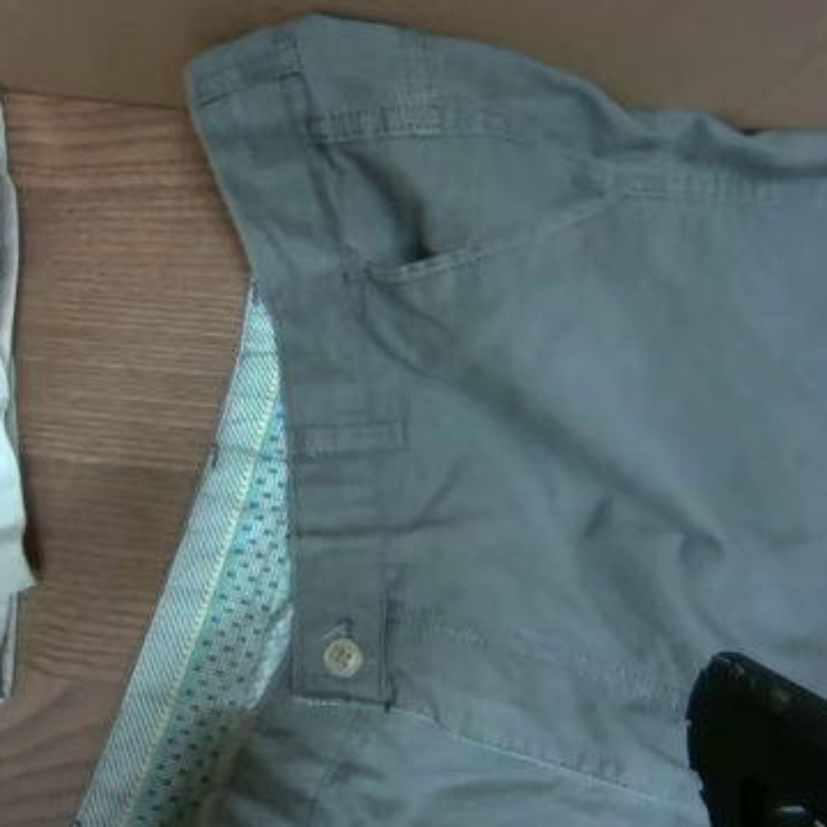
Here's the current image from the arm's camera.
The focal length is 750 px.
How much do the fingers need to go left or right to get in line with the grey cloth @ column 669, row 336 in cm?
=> 15.1 cm right
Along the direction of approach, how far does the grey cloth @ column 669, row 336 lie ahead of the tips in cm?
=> about 25.5 cm
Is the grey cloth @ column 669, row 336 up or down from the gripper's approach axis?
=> down
